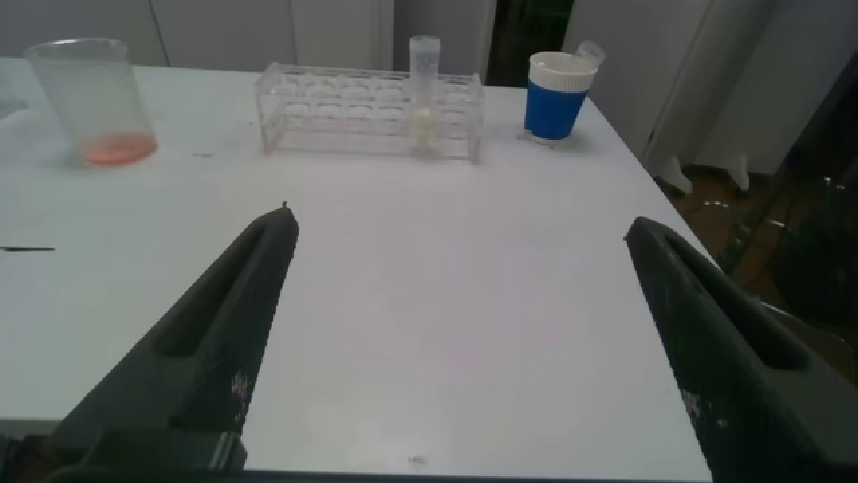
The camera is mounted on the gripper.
What's the minimum gripper opening that fits around the blue-and-white cup?
66 mm

Sanity check: how long is the blue-and-white cup really?
103 mm

Guess how far the blue-and-white cup is from the lens.
479 mm

